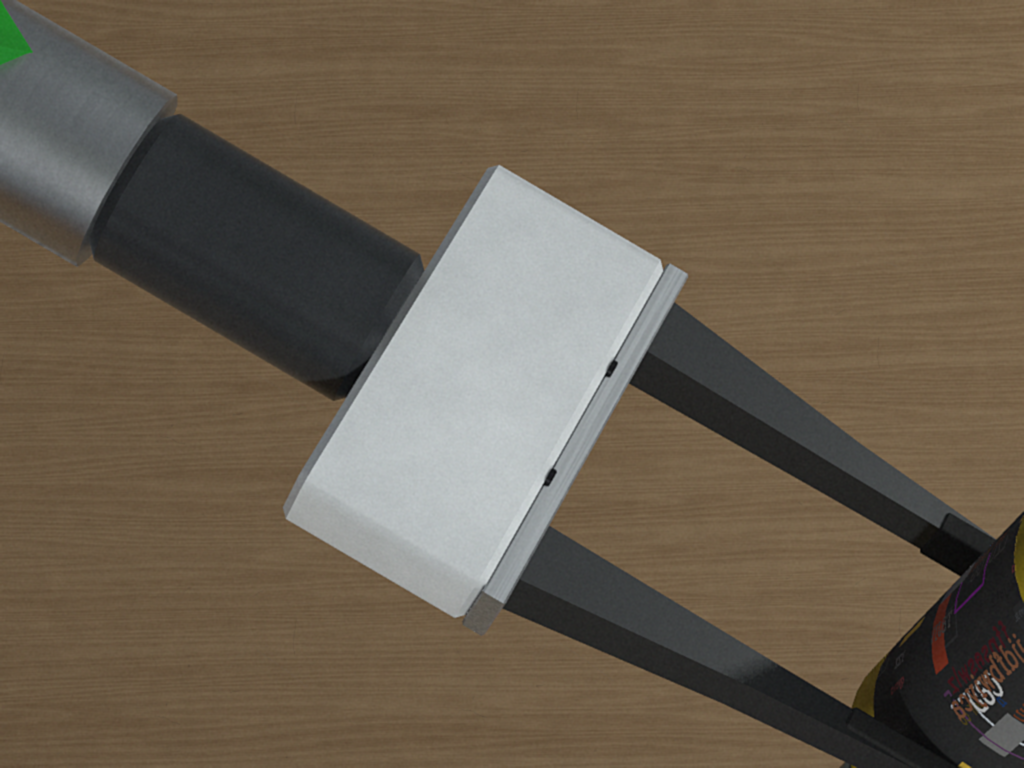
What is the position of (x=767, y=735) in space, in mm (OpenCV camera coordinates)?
(150, 206, 1981)

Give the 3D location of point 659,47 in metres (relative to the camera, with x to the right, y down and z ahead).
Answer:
(0.095, -0.217, 2.182)

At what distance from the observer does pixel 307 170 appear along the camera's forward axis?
2.140 meters

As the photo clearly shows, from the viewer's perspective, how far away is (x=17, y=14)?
78.6 cm

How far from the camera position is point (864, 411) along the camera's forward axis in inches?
81.56

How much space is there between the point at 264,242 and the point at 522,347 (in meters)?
0.066

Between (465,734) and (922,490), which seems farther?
(465,734)

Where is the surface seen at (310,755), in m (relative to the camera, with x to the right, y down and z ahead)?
(-0.118, 0.217, 1.973)

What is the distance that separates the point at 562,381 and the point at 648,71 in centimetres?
140.0

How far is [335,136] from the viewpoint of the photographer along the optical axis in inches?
84.69

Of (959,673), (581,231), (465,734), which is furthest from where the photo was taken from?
(465,734)

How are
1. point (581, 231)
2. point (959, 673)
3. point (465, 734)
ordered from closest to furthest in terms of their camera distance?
point (959, 673) < point (581, 231) < point (465, 734)

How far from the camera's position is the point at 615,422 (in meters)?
2.067

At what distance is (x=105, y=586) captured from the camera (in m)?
2.018

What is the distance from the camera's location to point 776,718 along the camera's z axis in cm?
78.1

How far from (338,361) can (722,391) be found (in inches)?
3.70

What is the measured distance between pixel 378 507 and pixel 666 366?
0.282 ft

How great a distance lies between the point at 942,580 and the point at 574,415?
1.266 metres

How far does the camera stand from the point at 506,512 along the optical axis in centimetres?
77.1

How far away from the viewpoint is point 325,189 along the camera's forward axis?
2.135 metres

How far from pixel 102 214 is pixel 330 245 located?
0.175 ft

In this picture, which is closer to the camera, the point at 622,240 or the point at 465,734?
the point at 622,240
